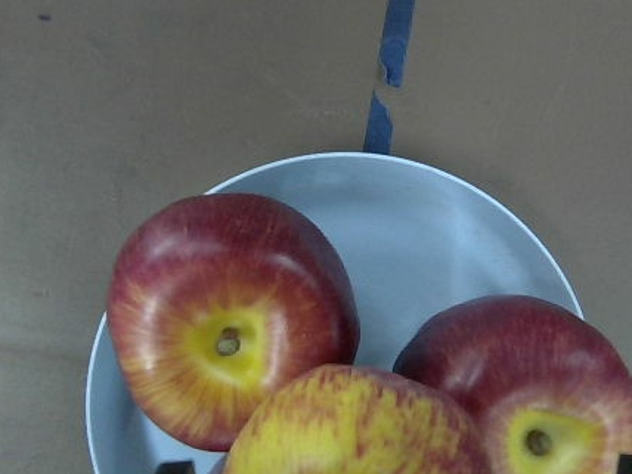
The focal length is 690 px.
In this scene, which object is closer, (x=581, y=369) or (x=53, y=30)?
(x=581, y=369)

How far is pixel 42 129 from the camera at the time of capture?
0.842 ft

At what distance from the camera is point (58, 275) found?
0.859 feet

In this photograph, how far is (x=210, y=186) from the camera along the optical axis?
10.22 inches

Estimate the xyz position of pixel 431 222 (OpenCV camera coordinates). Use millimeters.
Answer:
(43, -5, 252)

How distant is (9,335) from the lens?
264 mm

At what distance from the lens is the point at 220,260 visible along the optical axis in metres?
0.190

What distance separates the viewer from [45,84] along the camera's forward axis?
255 millimetres

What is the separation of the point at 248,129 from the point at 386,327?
91 mm

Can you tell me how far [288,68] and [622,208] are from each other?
0.139 meters

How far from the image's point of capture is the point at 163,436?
259 mm

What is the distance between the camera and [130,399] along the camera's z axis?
25.8cm

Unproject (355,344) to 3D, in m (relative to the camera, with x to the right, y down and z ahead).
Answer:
(0.012, 0.032, 0.205)

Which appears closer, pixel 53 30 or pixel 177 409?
pixel 177 409

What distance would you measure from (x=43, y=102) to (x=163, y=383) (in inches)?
4.87

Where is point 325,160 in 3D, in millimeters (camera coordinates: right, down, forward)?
(3, -27, 240)

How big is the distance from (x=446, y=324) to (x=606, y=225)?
0.089 meters

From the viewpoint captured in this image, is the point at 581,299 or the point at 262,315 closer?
the point at 262,315

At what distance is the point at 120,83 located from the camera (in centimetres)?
25.5

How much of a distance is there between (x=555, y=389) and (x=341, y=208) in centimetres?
9.8

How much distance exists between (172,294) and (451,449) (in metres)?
0.087
